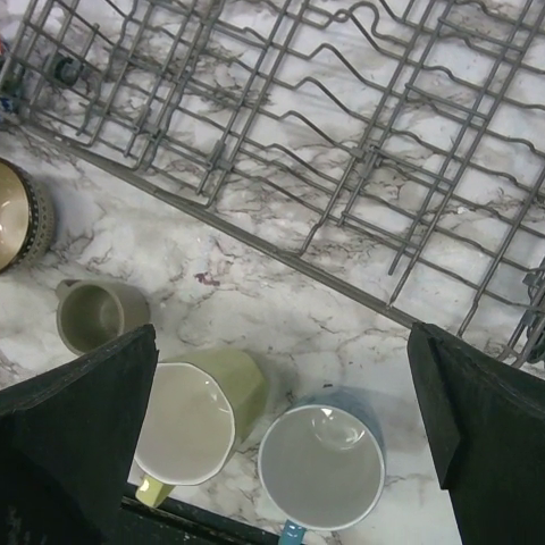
> In this image, how far are the gripper's fingertips from the blue mug at (323,459)?
(A) 29 in (B) 5 in (C) 17 in (D) 9 in
D
> whats the distance gripper tips -> the pale yellow mug at (203,419)
(A) 2 in (B) 8 in (C) 4 in (D) 15 in
B
> Relative to my fingertips, how far to the side is the dish rack at (430,156)?
(A) right 4 in (B) left 4 in
A
> would 4 in of forward travel leave the gripper short of the dish rack at (430,156)
(A) Yes (B) No
A
